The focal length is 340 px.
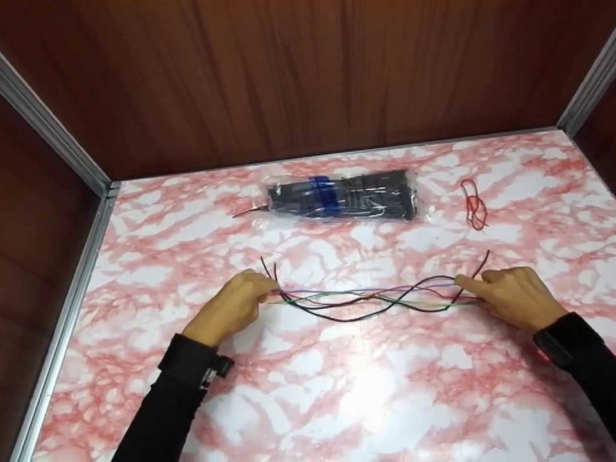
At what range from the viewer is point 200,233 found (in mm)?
745

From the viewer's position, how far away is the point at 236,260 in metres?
0.695

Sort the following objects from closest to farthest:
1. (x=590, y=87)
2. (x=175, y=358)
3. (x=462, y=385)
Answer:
(x=175, y=358) → (x=462, y=385) → (x=590, y=87)

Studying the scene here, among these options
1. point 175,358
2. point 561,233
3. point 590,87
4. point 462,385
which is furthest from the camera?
point 590,87

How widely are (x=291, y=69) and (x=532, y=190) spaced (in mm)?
573

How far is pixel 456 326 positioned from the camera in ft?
1.890

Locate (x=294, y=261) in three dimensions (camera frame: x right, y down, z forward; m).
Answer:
(-0.027, 0.062, 0.681)

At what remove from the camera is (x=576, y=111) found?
31.57 inches

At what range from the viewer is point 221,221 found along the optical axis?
75.9 centimetres

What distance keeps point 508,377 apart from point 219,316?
458mm

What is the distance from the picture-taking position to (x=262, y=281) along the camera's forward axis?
52.6 centimetres

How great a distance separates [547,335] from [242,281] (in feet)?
1.470

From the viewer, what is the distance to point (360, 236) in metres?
0.699

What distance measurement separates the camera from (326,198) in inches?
28.35

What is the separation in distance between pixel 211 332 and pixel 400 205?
442 mm

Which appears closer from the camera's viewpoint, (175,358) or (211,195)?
(175,358)

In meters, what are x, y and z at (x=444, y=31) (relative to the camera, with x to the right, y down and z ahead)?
(0.264, -0.388, 0.651)

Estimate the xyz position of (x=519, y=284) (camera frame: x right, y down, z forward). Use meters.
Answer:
(0.321, 0.082, 0.503)

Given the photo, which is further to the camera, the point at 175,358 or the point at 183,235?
the point at 183,235

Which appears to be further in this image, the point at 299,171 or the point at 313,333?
the point at 299,171

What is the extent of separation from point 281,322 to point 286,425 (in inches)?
6.41

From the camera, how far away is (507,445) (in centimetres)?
47.4

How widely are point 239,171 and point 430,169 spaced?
1.511 feet
